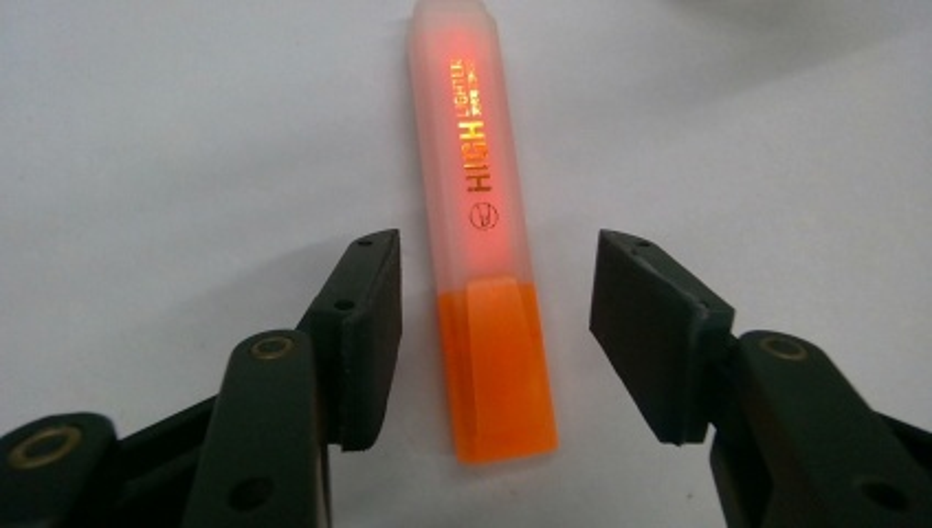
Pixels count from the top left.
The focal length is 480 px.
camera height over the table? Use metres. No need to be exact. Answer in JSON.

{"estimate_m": 0.12}

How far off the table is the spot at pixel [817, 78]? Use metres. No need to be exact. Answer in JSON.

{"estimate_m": 0.00}

